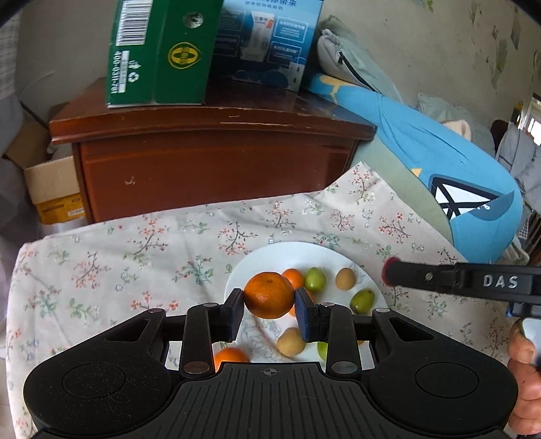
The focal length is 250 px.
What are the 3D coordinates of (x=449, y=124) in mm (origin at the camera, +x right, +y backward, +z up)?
(437, -464, 267)

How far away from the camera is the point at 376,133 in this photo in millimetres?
418

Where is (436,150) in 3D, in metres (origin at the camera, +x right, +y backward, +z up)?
(0.255, -0.316, 0.129)

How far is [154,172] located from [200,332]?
0.278 meters

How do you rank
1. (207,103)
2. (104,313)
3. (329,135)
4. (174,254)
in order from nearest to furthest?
(104,313) → (207,103) → (174,254) → (329,135)

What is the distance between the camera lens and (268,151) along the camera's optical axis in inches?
14.24

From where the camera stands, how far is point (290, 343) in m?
0.230

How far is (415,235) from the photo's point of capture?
36.4cm

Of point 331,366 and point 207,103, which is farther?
point 207,103

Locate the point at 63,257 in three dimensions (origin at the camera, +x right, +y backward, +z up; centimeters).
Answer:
(-27.8, -25.1, -3.2)

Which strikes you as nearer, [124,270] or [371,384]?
[371,384]

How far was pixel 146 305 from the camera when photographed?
24.8 centimetres

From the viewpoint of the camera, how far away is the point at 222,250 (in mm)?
336

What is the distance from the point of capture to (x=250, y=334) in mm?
243

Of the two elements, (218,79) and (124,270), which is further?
(218,79)

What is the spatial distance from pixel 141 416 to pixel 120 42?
297mm

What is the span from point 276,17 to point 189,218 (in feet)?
1.475

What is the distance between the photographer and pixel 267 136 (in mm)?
339

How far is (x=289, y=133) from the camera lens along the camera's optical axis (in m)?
0.353

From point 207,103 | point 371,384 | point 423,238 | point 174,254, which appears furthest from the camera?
point 423,238

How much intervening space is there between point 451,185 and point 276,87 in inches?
16.04

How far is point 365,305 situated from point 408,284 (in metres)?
0.135

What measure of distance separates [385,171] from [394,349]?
413mm
